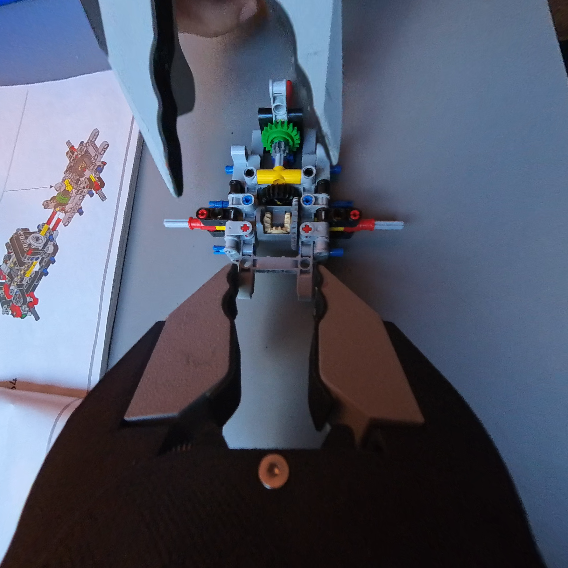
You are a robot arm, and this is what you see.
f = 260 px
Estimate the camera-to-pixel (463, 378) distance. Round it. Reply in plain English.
Close to 5 inches.
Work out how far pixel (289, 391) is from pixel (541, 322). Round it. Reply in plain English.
Best guess: 5 inches.
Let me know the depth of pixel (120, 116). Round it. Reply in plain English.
Its depth is about 8 inches.
